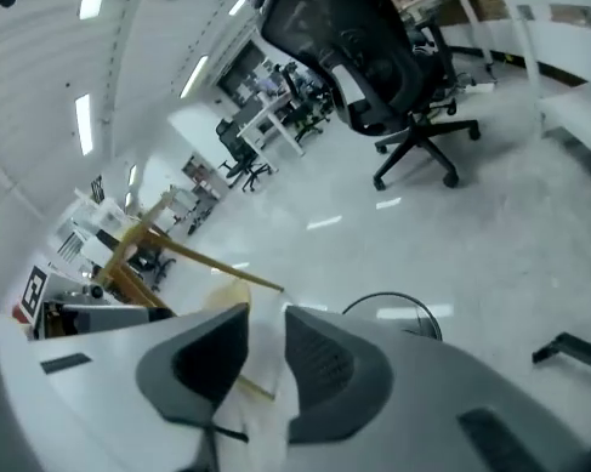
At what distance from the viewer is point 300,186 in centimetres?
171.3

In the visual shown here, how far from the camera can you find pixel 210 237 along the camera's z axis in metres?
2.740

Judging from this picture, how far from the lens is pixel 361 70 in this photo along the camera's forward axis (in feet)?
1.654

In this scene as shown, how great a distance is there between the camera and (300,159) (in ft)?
7.451

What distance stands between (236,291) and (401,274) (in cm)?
65.0

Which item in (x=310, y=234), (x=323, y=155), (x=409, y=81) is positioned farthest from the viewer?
(x=323, y=155)

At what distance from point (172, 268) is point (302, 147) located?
11.281ft

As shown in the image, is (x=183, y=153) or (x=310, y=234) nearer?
(x=310, y=234)

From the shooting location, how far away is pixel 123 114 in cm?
215.5

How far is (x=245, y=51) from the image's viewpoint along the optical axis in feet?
11.175

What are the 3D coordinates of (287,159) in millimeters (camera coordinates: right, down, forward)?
(-116, -1186, 2692)

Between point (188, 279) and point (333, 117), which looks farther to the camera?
point (333, 117)

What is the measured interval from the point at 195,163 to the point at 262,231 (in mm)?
3640

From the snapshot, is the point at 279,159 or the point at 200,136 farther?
the point at 200,136

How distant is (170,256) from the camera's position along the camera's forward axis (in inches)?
144.12

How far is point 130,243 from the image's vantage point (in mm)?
305

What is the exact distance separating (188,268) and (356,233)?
2550 mm

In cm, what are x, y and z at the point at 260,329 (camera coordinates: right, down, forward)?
(-17.4, 49.3, 90.0)

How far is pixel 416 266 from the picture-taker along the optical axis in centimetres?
61.8

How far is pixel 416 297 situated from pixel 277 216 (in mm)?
1286

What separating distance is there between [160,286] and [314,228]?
357.5 cm

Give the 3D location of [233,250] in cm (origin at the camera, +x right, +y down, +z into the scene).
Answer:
(-62.8, 15.5, 179.7)

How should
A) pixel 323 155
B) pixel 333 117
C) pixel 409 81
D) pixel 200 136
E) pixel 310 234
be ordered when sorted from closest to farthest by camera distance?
pixel 409 81 < pixel 310 234 < pixel 323 155 < pixel 333 117 < pixel 200 136
